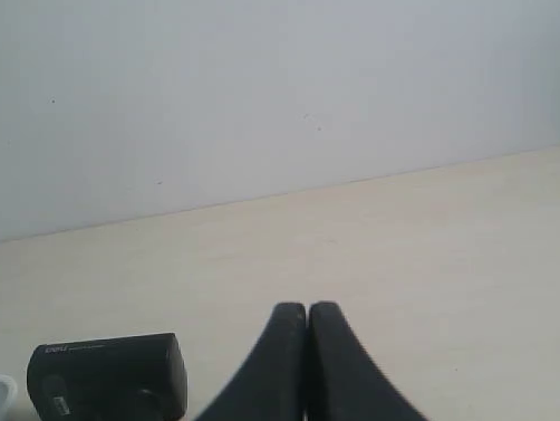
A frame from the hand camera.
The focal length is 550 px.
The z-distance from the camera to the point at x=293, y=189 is 26.5 inches.
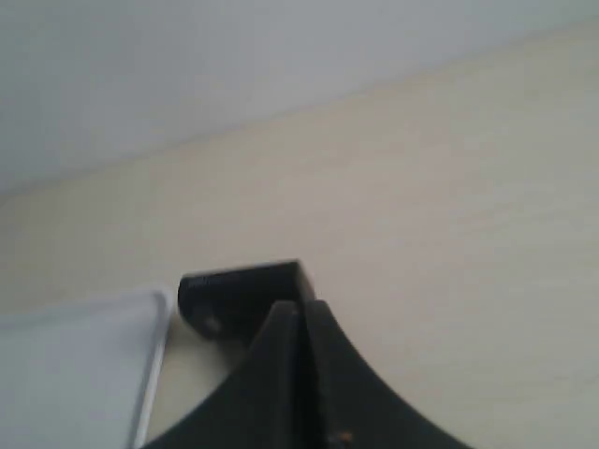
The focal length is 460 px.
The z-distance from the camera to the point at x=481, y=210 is 15.1 inches.
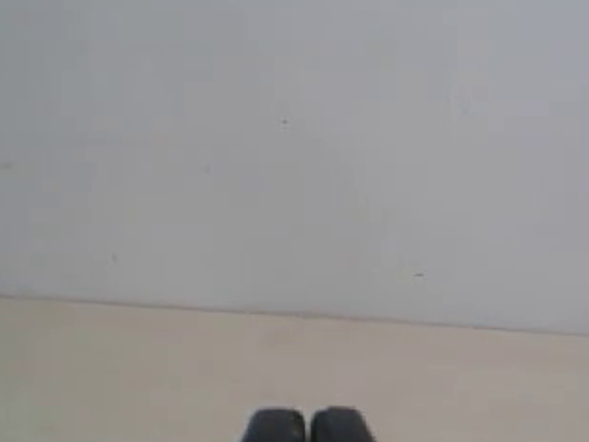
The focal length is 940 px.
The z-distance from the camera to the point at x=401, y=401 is 23.9 inches.
